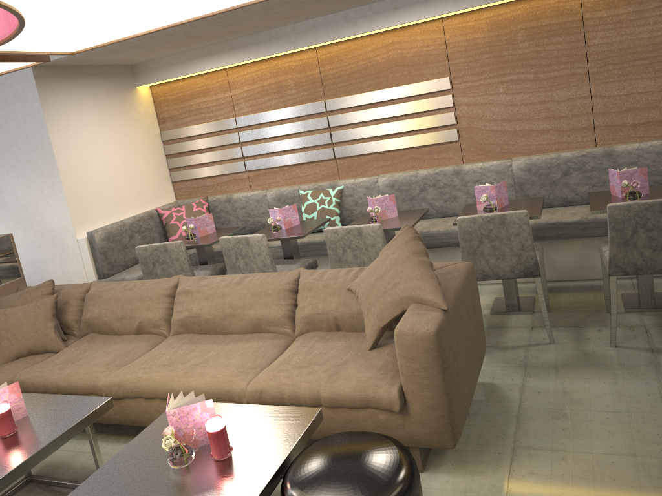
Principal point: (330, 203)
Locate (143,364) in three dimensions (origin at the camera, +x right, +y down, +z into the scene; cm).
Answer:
(-93, 80, 283)

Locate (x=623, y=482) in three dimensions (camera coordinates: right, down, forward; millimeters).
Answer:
(1032, 988, 2016)

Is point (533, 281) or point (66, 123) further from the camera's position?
point (66, 123)

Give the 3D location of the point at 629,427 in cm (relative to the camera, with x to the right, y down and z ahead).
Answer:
(121, 91, 231)

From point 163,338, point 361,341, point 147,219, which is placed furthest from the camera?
point 147,219

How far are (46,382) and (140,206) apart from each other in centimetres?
248

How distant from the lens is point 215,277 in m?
3.34

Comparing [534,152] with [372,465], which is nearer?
[372,465]

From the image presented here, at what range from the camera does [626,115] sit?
404 centimetres

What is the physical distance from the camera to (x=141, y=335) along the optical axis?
3.27 metres

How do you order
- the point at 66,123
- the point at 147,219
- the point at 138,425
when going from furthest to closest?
the point at 147,219 > the point at 66,123 > the point at 138,425

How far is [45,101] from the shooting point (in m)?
4.42

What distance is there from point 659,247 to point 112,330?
2.96m

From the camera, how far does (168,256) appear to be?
398cm

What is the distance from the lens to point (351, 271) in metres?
2.87

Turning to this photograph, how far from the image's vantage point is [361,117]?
4761 millimetres

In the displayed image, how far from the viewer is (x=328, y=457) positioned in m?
1.72

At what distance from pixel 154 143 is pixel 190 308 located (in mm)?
2824

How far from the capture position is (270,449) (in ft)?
6.19

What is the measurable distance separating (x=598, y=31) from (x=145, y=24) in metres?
3.19

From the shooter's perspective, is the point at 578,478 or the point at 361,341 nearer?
the point at 578,478

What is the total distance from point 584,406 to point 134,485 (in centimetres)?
186

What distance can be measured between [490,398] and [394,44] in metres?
2.87
